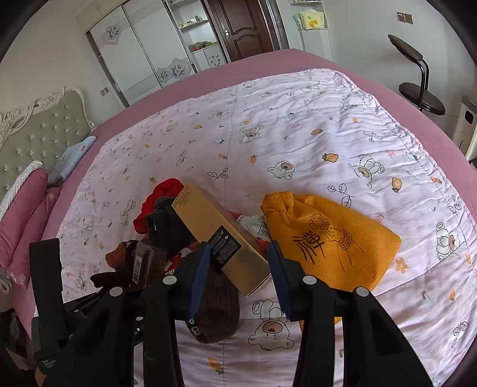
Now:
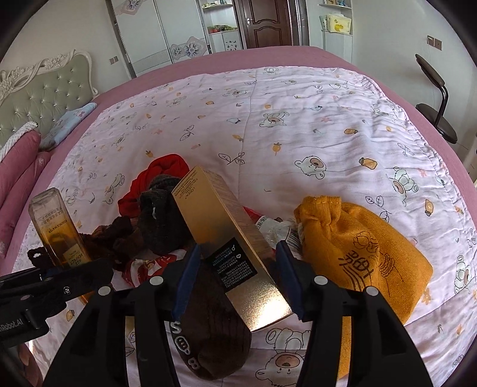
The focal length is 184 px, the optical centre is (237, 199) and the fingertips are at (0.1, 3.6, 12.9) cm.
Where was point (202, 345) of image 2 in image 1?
[202, 316]
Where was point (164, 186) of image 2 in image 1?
[163, 207]
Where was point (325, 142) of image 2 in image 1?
[294, 146]
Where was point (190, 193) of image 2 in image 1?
[186, 202]
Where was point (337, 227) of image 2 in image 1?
[293, 214]
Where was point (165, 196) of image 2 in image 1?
[163, 214]
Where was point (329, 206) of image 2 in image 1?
[282, 199]
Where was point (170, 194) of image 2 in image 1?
[171, 210]
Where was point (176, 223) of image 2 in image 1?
[176, 233]
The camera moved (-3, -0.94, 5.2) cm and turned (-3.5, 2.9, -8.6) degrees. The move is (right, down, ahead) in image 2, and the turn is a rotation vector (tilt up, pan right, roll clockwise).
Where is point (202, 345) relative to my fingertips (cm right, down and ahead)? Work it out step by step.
In image 1: (202, 316)
Lens distortion: too large to triangulate
Depth ≈ 9.8 cm
Right of the camera ≈ -2.5 cm
Down from the camera ≈ 10.3 cm
Offset = (right, down, depth) − fingertips = (-2.5, 10.3, 9.8) − (0.1, 3.6, 12.9) = (-2.6, 6.7, -3.1) cm
Between the fingers? no
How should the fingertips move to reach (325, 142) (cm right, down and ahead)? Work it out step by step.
In image 1: (294, 146)
Lens distortion: too large to triangulate
Depth ≈ 22.0 cm
Right of the camera ≈ 12.0 cm
Down from the camera ≈ -7.8 cm
Offset = (right, down, depth) − fingertips = (12.0, -7.8, 22.0) − (0.1, 3.6, 12.9) = (11.9, -11.4, 9.1) cm
Between the fingers? no
